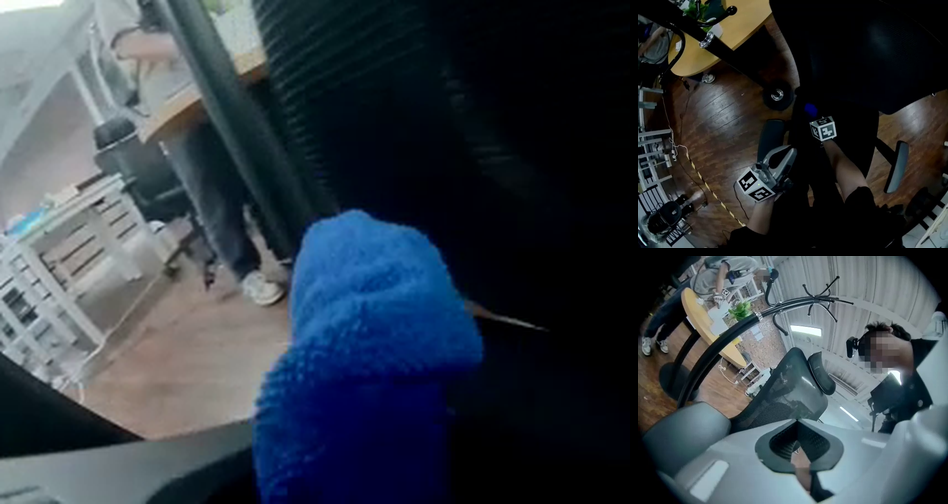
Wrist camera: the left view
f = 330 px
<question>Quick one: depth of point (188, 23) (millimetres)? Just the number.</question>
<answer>299</answer>
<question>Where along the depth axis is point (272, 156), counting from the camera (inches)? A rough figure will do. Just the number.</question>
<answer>15</answer>
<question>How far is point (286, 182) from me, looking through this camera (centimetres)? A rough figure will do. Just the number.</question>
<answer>39</answer>
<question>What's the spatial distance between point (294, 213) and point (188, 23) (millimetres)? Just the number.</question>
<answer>240</answer>
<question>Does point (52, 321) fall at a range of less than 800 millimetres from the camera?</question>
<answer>no</answer>
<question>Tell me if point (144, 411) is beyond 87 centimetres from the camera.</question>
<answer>yes</answer>
